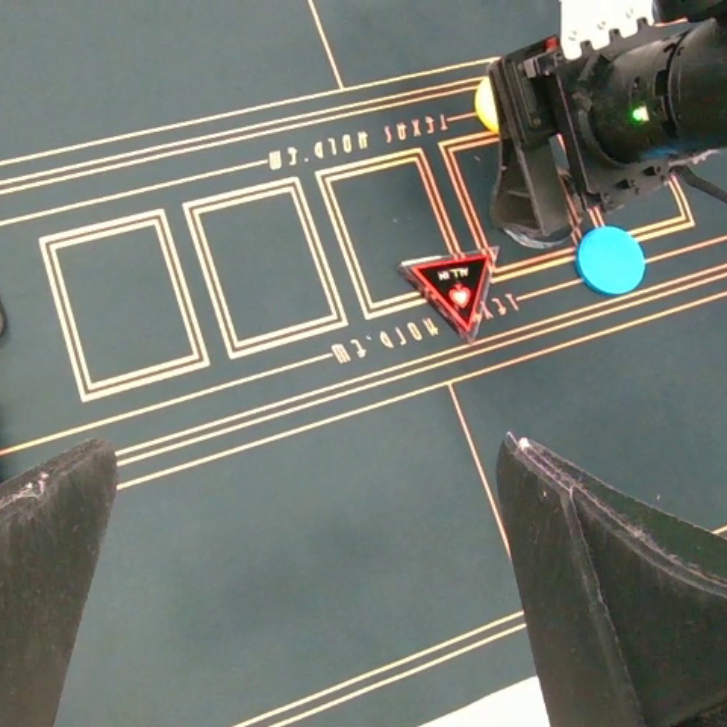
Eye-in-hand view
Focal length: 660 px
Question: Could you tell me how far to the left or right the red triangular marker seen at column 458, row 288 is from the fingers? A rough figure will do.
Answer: Maybe 3 in right.

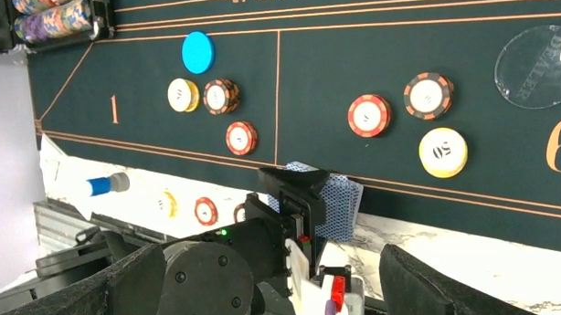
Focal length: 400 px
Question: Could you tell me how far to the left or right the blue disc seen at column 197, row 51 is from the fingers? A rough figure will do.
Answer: Maybe 4 in left.

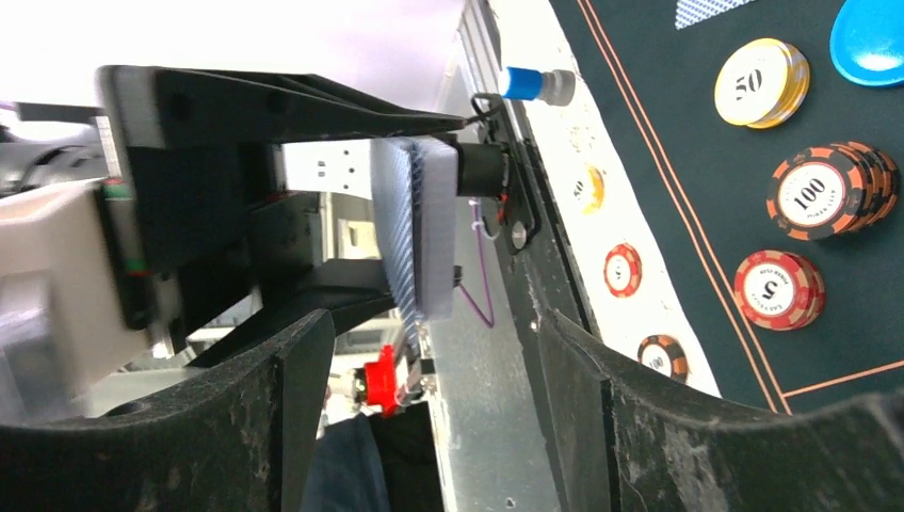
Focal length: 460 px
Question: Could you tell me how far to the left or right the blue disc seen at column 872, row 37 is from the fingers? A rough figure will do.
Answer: Maybe 7 in right.

